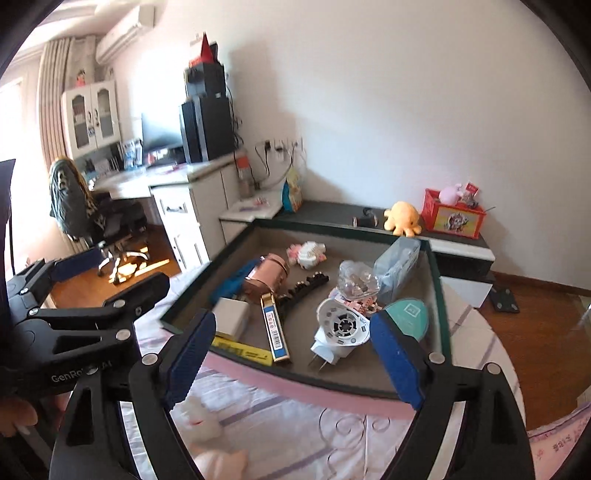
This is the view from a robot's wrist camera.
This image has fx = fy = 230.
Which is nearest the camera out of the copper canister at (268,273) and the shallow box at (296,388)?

The shallow box

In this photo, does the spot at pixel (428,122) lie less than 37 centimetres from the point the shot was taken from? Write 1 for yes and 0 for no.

0

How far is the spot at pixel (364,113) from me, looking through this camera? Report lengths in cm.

About 99.6 centimetres

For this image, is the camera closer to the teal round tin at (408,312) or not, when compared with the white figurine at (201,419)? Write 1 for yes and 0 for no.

0

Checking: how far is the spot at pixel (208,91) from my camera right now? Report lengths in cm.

About 92.4 centimetres

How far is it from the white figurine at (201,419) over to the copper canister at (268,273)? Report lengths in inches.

About 7.2 inches

